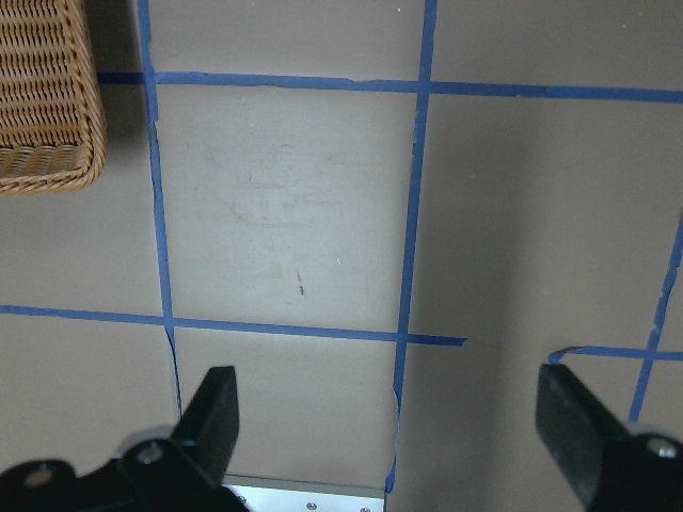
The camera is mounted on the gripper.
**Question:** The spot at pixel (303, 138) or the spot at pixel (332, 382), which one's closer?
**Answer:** Going with the spot at pixel (303, 138).

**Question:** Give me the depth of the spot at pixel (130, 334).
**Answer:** The depth is 20.6 in.

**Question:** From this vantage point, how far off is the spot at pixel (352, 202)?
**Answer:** That's 18.1 in.

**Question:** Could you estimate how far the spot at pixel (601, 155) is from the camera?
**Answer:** Approximately 16.9 in.

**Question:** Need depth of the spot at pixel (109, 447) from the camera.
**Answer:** Somewhere near 22.6 in.

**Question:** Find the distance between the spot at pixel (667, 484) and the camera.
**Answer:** The depth is 3.4 in.

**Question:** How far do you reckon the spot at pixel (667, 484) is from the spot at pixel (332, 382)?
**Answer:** Roughly 17.8 in in a straight line.

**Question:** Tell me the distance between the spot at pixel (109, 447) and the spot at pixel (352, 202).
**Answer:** Best guess: 16.0 in.

